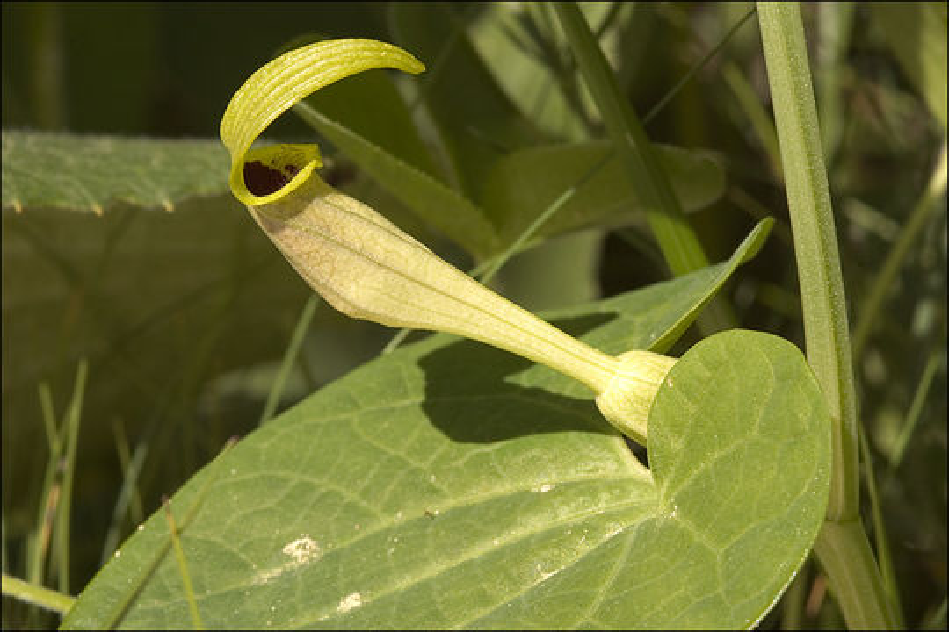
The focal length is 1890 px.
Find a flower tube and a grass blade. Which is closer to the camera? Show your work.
Flower tube: at (391, 253), depth ≈ 12.3 cm
Grass blade: at (289, 357), depth ≈ 15.8 cm
Comparison: 12.3 < 15.8
Closer: flower tube
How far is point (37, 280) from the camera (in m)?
0.185
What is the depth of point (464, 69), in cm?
18.6
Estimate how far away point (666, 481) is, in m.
0.120
